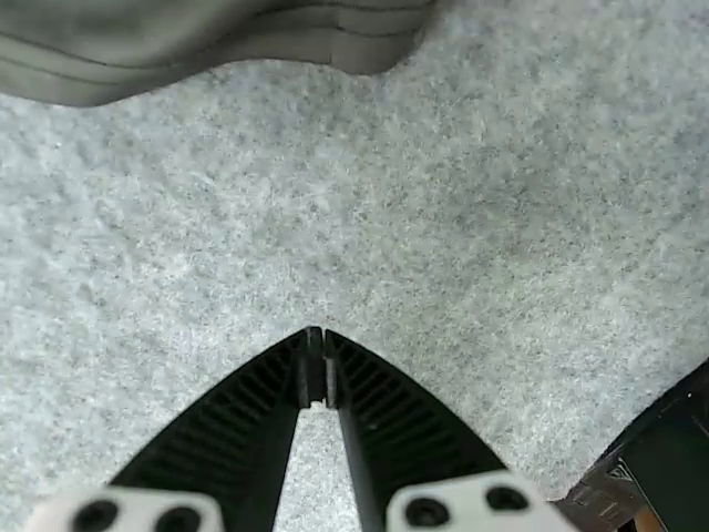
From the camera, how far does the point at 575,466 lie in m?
0.22

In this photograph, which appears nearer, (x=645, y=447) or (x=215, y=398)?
(x=215, y=398)

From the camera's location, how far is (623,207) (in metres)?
0.17

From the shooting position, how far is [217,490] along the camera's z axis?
0.262 feet

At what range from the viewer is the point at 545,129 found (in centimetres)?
16.4

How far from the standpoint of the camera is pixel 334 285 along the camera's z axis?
0.19 metres

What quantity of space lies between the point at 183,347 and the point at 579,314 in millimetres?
154

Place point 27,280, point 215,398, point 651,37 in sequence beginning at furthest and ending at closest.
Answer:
point 27,280 → point 651,37 → point 215,398

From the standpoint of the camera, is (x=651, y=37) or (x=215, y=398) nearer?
(x=215, y=398)

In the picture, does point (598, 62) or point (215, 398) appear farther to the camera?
point (598, 62)

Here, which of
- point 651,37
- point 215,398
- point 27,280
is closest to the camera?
point 215,398

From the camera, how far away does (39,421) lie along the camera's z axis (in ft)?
0.72

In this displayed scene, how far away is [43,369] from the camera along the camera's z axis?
20.7 centimetres

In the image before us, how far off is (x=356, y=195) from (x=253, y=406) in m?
0.09

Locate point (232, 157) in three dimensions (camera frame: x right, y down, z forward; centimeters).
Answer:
(-3.7, -3.5, 17.0)

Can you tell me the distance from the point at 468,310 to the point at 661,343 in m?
0.08

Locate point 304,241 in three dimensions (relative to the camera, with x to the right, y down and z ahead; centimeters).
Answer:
(-1.4, -0.7, 18.2)

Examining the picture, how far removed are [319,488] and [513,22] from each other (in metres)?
0.20

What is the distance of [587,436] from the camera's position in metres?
0.21

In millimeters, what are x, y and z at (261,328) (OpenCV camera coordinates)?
(-31, 26, 197)

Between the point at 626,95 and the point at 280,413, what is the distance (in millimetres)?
143

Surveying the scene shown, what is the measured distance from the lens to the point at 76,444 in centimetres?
22.3

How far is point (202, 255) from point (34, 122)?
6.9 cm
